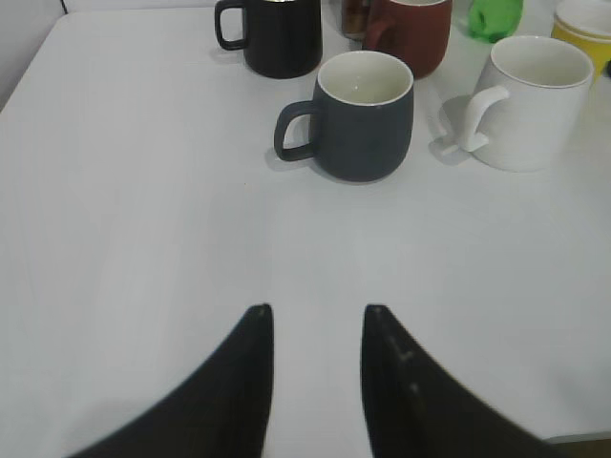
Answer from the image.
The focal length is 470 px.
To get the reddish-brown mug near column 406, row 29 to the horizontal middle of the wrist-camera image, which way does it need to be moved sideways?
left
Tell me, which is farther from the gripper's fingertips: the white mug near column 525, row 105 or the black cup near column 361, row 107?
white mug
